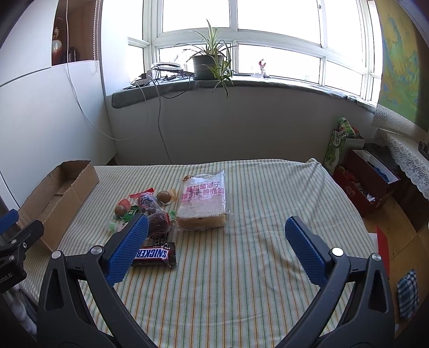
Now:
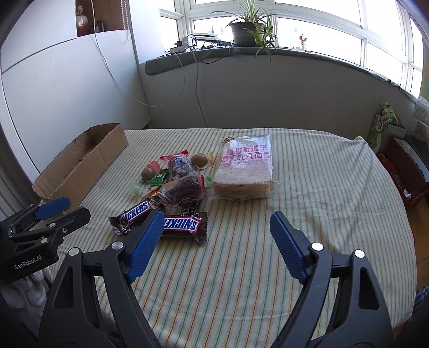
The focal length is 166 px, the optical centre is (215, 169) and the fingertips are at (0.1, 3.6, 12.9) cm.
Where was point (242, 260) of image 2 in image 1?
[208, 278]
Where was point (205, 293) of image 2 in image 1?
[182, 307]
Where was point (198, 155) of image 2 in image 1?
[162, 193]
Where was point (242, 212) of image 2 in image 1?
[203, 240]
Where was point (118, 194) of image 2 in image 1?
[96, 229]
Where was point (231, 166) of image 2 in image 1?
[191, 202]
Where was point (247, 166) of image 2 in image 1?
[204, 202]
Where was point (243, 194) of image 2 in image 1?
[203, 225]
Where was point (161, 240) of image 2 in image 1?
[139, 268]
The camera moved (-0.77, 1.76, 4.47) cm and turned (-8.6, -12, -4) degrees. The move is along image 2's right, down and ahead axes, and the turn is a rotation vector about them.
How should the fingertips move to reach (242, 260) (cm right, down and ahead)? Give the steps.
In image 1: (208, 278)
Lens distortion: too large to triangulate
Depth by eye ≈ 16.1 cm
Right of the camera ≈ 3.0 cm
Down from the camera ≈ 10.0 cm
From the fingertips = (right, down, depth) − fingertips = (3.0, 10.0, 16.1) − (0.1, 3.6, 12.9) = (2.9, 6.4, 3.2) cm
Between the fingers? no
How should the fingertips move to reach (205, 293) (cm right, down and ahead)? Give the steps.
In image 1: (182, 307)
Lens distortion: too large to triangulate
Depth by eye ≈ 13.5 cm
Right of the camera ≈ -1.0 cm
Down from the camera ≈ 12.9 cm
From the fingertips = (right, down, depth) − fingertips = (-1.0, 12.9, 13.5) − (0.1, 3.6, 12.9) = (-1.1, 9.3, 0.6) cm
Between the fingers? no
